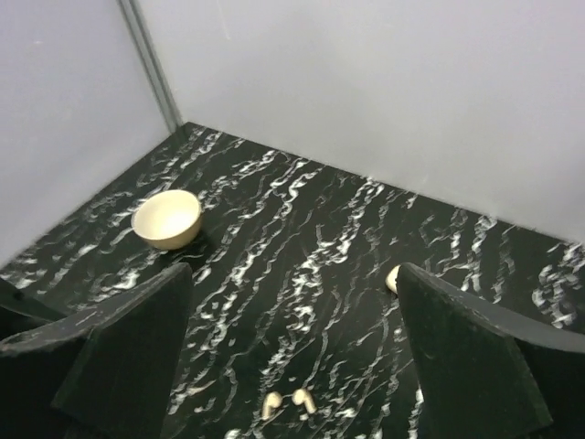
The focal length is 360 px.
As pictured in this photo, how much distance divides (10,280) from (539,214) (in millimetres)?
912

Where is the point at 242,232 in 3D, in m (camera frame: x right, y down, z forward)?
(-0.097, 0.017, 0.653)

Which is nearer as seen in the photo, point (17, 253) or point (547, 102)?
point (547, 102)

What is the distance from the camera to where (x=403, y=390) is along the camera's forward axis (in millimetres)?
457

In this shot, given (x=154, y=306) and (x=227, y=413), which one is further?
(x=227, y=413)

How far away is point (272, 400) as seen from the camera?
17.93 inches

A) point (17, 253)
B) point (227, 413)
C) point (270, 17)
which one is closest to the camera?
point (227, 413)

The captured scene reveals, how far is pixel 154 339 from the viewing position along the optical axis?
0.111m

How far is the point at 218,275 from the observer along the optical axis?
1.953 feet

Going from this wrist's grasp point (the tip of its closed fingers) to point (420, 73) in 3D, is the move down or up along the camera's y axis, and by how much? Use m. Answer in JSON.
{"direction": "up", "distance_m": 0.241}

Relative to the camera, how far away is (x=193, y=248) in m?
0.637

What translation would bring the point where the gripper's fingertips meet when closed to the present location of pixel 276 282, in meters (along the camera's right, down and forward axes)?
(-0.030, 0.075, 0.429)

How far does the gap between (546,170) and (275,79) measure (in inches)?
18.80

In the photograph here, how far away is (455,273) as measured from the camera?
0.562m

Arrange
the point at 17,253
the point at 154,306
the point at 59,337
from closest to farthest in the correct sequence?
the point at 59,337 < the point at 154,306 < the point at 17,253

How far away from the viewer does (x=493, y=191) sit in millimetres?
602

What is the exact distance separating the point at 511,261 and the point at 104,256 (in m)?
0.693

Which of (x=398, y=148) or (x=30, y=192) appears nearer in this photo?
(x=398, y=148)

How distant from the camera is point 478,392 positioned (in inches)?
3.22

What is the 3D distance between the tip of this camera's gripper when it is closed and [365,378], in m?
0.381

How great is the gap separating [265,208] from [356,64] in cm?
29.8

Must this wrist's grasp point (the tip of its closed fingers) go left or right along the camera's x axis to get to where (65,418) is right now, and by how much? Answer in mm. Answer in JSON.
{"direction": "left", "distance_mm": 44}

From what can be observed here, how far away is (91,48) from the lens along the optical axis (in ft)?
2.252

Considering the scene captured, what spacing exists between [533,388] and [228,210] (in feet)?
2.148

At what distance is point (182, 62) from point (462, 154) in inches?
23.66

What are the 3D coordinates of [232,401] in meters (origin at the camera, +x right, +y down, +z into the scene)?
(-0.083, 0.232, 0.462)

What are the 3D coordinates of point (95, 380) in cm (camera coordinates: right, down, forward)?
(-4.5, 3.5, 7.9)
